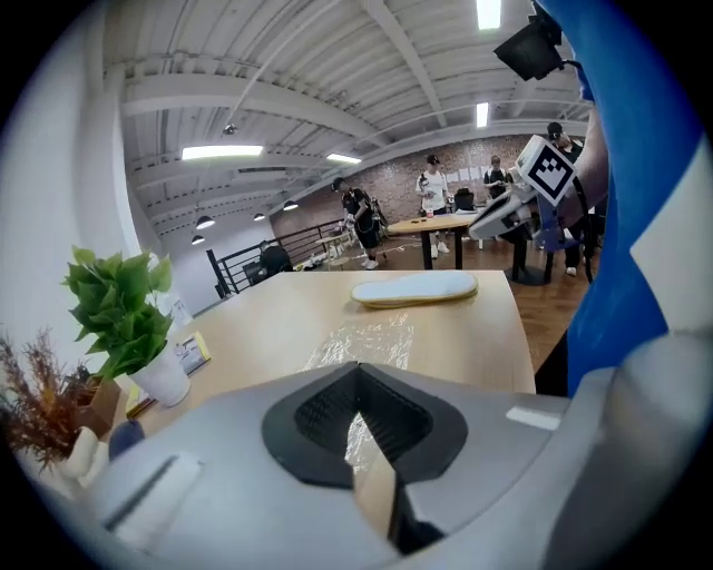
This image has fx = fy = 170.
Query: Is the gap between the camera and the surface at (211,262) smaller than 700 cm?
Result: yes
